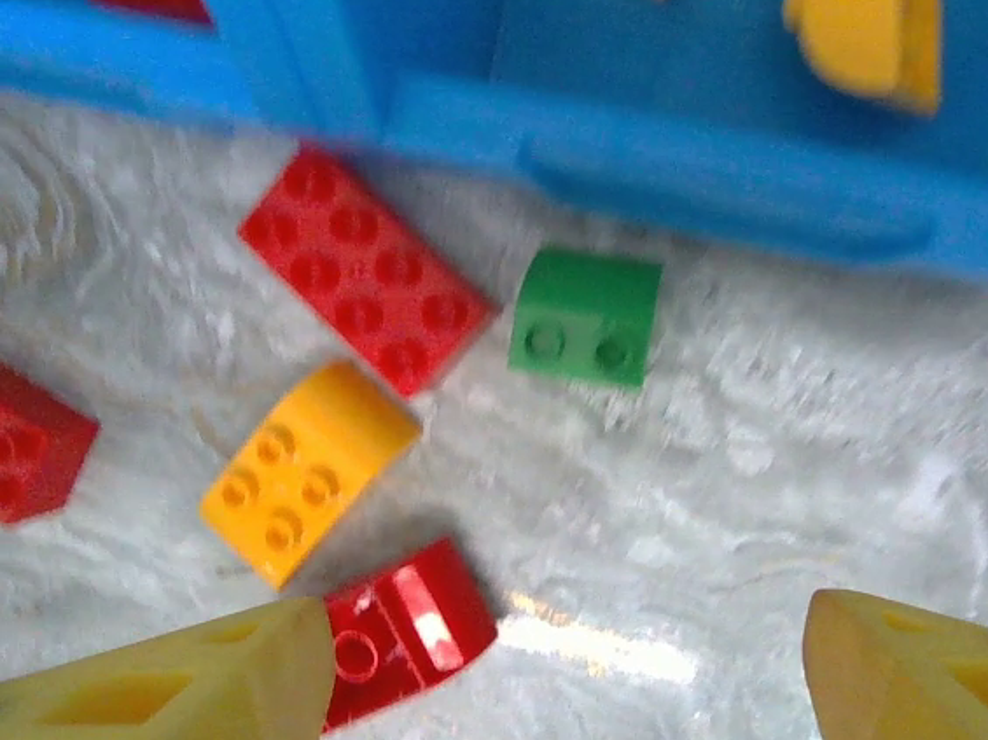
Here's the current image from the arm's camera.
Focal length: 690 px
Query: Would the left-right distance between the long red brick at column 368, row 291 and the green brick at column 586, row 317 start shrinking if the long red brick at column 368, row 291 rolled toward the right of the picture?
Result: Yes.
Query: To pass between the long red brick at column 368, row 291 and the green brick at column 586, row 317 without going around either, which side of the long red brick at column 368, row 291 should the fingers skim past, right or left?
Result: Right.
